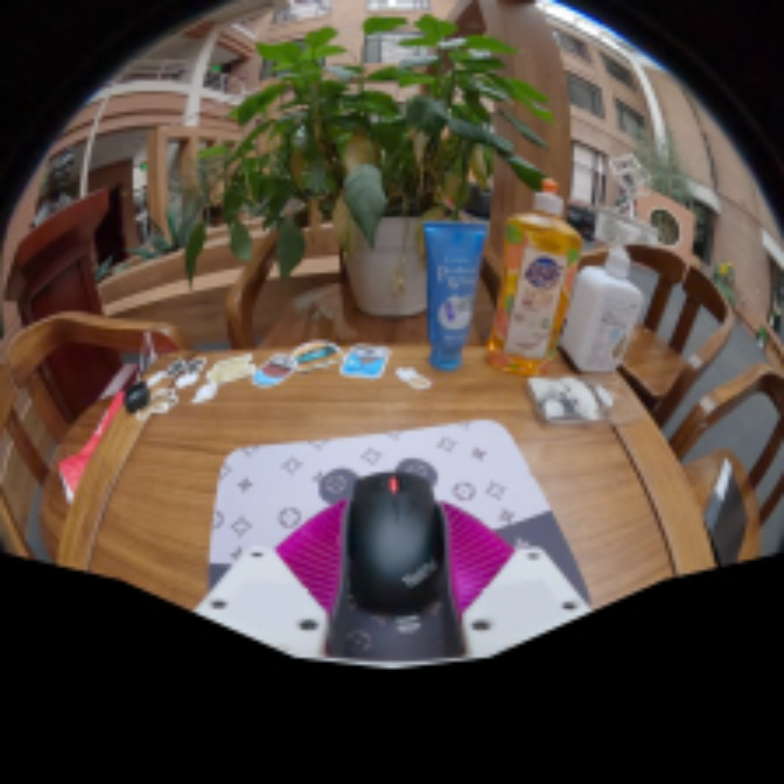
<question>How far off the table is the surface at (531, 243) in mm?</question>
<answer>151</answer>
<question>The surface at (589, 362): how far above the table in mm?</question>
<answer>19</answer>
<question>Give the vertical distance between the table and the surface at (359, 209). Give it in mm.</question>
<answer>146</answer>
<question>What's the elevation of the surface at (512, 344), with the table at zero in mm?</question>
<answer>37</answer>
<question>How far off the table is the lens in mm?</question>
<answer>198</answer>
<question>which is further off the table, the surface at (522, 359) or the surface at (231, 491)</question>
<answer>surface at (522, 359)</answer>
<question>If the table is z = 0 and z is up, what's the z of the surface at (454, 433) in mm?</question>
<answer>0</answer>
